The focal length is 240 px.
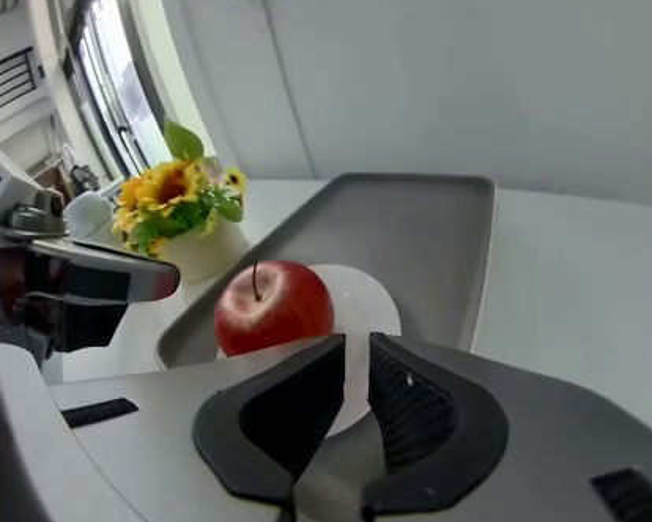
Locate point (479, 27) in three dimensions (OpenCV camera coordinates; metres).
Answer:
(0.246, -0.370, 0.224)

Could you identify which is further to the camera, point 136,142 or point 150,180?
point 136,142

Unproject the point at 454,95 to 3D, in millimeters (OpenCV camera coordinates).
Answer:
(231, -294, 328)

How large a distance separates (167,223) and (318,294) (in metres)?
0.214

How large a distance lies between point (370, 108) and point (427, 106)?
4.67 inches

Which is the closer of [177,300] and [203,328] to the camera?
[203,328]

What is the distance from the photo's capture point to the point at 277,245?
0.313 m

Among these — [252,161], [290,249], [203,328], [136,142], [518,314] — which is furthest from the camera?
[136,142]

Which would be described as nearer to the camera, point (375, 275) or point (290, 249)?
point (375, 275)

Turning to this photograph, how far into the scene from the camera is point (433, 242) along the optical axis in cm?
23.8

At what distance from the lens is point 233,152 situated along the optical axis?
2.274 feet

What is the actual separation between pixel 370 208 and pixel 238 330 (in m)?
0.242

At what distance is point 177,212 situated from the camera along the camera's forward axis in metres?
0.243

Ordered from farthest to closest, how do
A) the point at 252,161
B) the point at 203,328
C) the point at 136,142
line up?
the point at 136,142 → the point at 252,161 → the point at 203,328

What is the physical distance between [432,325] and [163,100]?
1.798m

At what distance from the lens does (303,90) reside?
0.460m

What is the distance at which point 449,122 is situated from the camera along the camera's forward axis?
36.6 cm

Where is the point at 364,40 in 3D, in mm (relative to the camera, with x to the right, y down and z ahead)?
(66, -411, 327)

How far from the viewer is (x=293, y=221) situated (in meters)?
0.333

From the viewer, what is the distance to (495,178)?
0.396m

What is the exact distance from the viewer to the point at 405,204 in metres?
0.304

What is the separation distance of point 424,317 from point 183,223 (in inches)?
10.83

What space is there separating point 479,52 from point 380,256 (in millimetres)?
388
